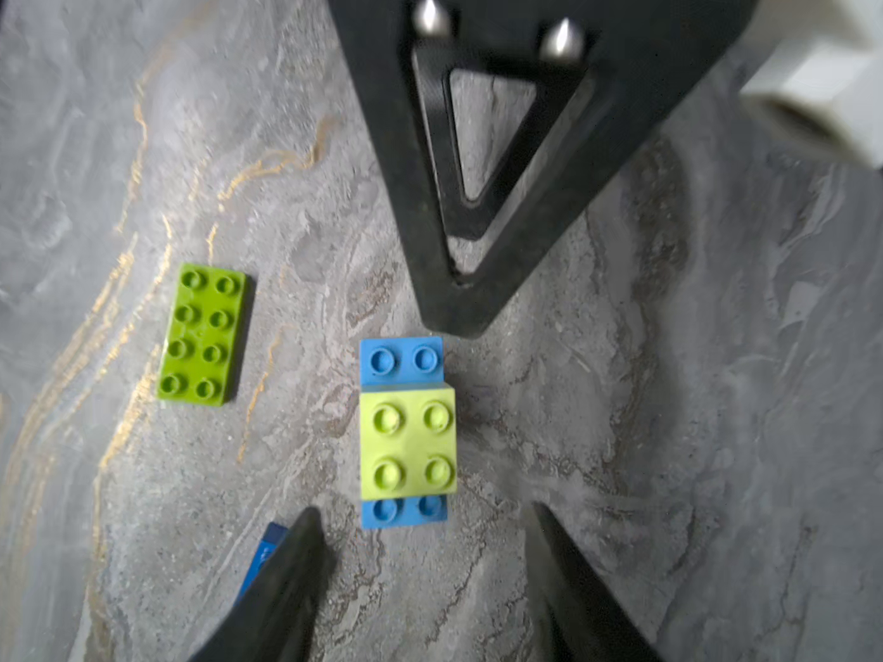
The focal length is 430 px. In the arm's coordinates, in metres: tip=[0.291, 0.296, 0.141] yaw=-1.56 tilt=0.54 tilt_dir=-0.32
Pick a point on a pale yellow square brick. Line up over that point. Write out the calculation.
Pale yellow square brick: at (407, 447)
Where the gripper would land: (403, 461)
Error right in the image ≈ 0.001 m
Error up in the image ≈ 0.004 m
Image right, in the arm's axes = (cos(yaw), sin(yaw)) = (cos(-1.56), sin(-1.56)) = (0.011, -1.000)
Image up, in the arm's axes = (-sin(yaw), cos(yaw)) = (1.000, 0.011)
Move = error right * image right + error up * image up = 0.001 * (0.011, -1.000) + 0.004 * (1.000, 0.011) = (0.004, -0.001) m
New position = tip + move = (0.291, 0.296) + (0.004, -0.001) = (0.295, 0.295) m
Length of the move = sqrt(0.004^2 + (-0.001)^2) = 0.004 m
Lined up before the move (within 0.02 m)? 0.004 < 0.02, so yes
